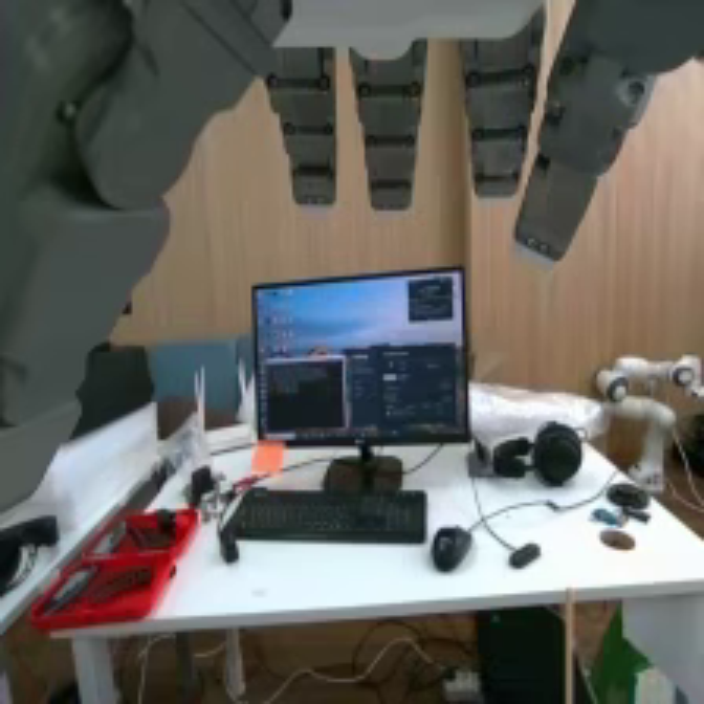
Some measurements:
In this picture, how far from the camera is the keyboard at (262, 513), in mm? 982
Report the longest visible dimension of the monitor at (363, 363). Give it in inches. 21.1
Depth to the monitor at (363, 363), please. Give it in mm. 1082
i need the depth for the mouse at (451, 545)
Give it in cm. 79.3
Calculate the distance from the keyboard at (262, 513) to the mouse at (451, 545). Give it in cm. 43.3
